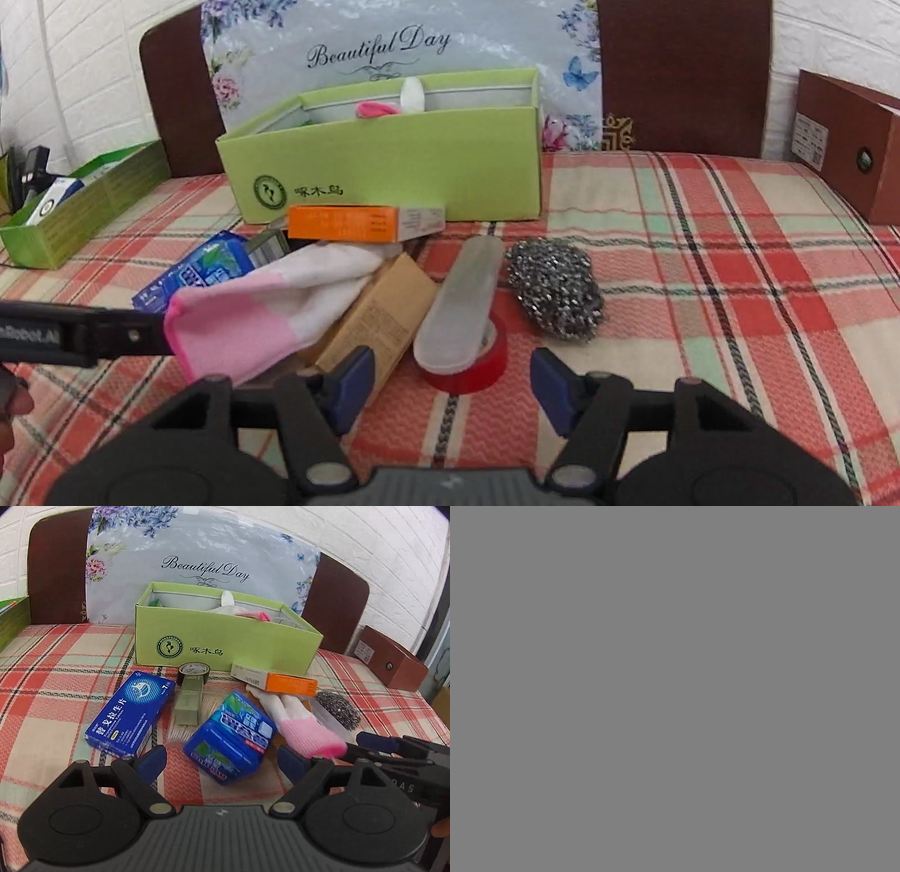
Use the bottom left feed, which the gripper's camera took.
<question>depth from camera for the blue pack at (229, 738)</question>
<answer>0.149 meters</answer>
<question>From the camera's point of view, which is nearer: pixel (162, 579) or pixel (236, 774)?</question>
<answer>Pixel (236, 774)</answer>
<question>Can you tell me whether pixel (167, 537) or pixel (371, 608) is closer to the camera?</question>
<answer>Pixel (167, 537)</answer>
<question>which is deeper pixel (229, 549) or pixel (51, 650)</question>
<answer>Pixel (229, 549)</answer>
<question>Camera-to-pixel (264, 775) range?</question>
<answer>0.193 meters</answer>
